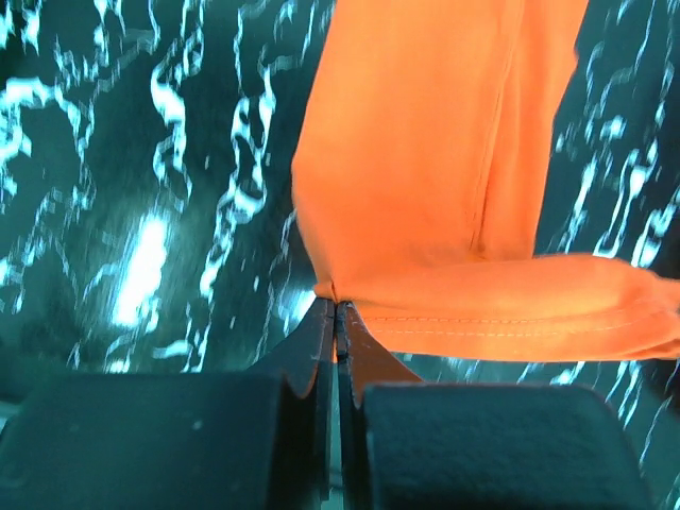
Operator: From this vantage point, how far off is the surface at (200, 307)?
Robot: 0.270 metres
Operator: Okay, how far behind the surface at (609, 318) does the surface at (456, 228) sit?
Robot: 0.084 metres
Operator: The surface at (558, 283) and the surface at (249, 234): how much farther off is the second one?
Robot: 0.077 metres
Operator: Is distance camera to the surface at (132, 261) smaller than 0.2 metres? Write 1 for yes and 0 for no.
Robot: 0
